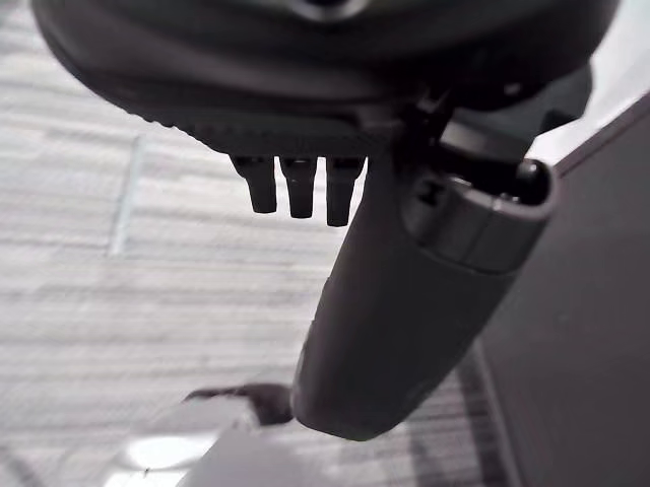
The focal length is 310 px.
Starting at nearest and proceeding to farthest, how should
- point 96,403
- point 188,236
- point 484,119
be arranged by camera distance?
point 484,119
point 96,403
point 188,236

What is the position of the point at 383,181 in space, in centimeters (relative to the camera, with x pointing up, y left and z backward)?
(1.6, -1.2, -6.3)

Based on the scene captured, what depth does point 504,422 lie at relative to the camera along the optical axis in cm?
42.6

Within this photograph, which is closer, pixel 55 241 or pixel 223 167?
pixel 55 241

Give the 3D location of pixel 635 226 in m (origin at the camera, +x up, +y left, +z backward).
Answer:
(0.028, -0.285, -0.284)

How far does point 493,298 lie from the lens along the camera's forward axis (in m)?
0.07

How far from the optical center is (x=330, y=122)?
0.176 feet

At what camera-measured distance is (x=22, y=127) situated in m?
0.67

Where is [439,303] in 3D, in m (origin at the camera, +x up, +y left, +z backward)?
(-0.011, -0.027, -0.073)

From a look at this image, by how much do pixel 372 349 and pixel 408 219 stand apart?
0.05 m

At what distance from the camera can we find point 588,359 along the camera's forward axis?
0.32 metres

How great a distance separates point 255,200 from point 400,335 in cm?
8.8

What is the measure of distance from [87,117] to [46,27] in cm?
89.8

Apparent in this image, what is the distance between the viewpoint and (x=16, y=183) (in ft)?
2.00

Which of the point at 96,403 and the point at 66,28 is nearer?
the point at 66,28

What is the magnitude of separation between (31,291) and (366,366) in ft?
2.24

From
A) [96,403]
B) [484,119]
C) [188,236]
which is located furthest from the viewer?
[188,236]

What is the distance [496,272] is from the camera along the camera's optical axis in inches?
2.47

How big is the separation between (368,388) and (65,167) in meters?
0.83

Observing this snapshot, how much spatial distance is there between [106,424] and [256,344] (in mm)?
261

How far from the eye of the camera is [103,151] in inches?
27.31

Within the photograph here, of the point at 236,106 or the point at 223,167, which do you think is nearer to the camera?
the point at 236,106

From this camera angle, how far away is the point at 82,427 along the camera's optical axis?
47.7 centimetres
